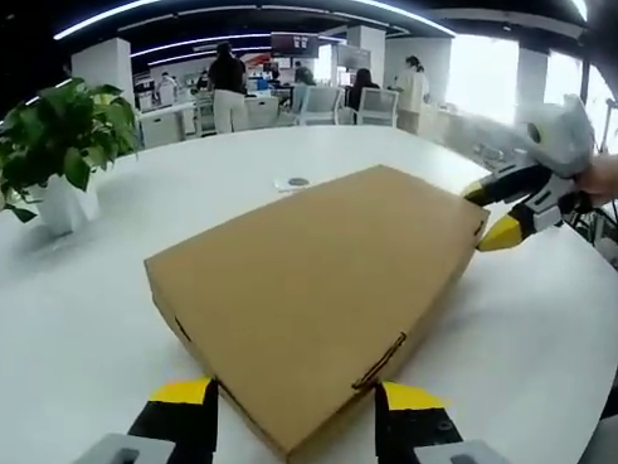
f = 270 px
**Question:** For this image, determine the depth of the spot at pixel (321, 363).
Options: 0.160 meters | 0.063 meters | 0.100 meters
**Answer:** 0.100 meters

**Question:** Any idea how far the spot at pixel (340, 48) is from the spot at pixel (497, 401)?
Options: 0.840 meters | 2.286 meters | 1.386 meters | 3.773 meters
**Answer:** 3.773 meters

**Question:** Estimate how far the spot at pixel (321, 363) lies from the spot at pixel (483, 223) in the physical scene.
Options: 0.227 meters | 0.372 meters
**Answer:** 0.227 meters

